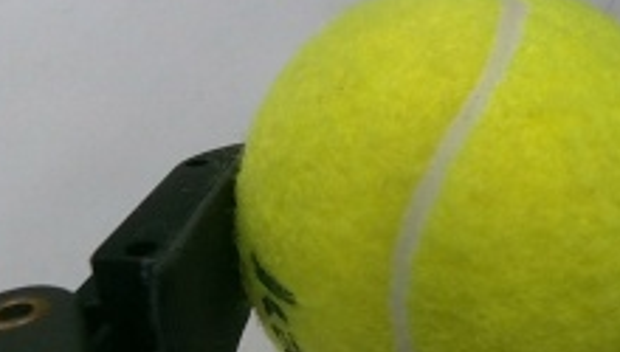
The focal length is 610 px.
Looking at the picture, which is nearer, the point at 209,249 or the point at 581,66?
the point at 581,66

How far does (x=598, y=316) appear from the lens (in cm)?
5.6

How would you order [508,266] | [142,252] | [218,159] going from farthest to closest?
1. [218,159]
2. [142,252]
3. [508,266]

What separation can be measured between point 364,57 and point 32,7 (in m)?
0.225

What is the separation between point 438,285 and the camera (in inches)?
2.24

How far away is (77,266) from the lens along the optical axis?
189 mm

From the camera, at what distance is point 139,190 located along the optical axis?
20.4cm

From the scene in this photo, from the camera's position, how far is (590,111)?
2.22 inches

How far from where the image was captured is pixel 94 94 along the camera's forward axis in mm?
229

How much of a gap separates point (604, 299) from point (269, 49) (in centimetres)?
19.9

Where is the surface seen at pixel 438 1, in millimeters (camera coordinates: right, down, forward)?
(14, -19, 66)

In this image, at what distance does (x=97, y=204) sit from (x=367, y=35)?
155 millimetres

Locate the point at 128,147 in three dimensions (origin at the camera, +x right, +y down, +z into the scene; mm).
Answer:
(-57, -8, 214)

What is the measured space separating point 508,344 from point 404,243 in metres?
0.015

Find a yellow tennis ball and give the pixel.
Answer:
[474,209]

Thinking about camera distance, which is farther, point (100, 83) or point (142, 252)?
point (100, 83)

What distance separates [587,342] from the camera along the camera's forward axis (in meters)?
0.056

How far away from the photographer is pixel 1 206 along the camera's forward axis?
0.202 m
